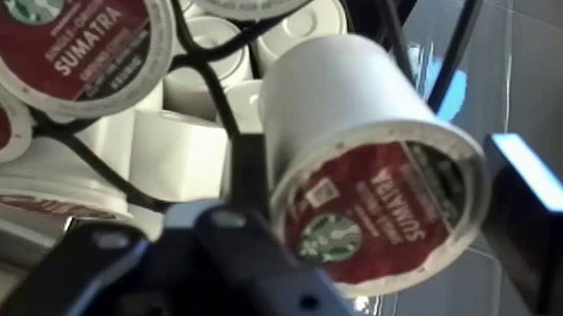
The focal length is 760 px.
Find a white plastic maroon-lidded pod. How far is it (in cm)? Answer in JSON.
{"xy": [376, 169], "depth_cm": 15.7}
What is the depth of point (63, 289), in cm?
10.4
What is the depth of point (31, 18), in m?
0.182
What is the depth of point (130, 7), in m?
0.179
